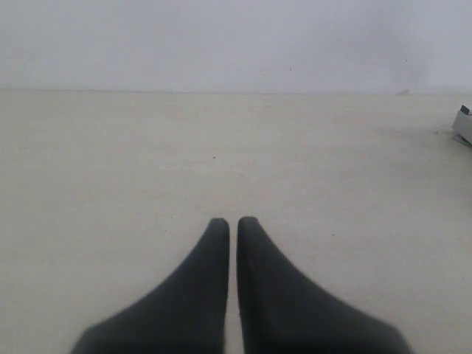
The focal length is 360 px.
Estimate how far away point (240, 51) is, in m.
0.665
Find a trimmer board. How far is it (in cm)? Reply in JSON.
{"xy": [465, 125], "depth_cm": 55.6}
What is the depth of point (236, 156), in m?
0.511
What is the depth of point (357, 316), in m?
0.061
